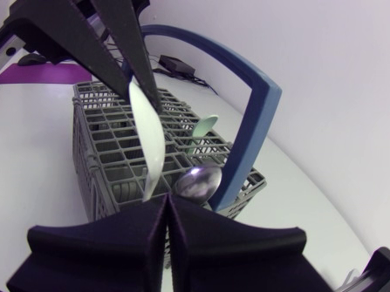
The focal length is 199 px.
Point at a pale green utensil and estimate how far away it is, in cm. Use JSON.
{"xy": [204, 126], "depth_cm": 19.6}
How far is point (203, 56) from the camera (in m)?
0.986
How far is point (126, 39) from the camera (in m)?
0.064
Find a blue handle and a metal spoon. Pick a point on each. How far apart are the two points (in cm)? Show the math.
Blue handle: at (257, 114), depth ≈ 9.8 cm
Metal spoon: at (200, 184), depth ≈ 11.1 cm
Difference in the image plane ≈ 4.8 cm
Depth difference = 11.1 − 9.8 = 1.3 cm
Total distance = √(difference in the image plane² + depth difference²) = √(4.8² + 1.3²) = 5.0 cm
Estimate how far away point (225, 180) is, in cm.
11.5
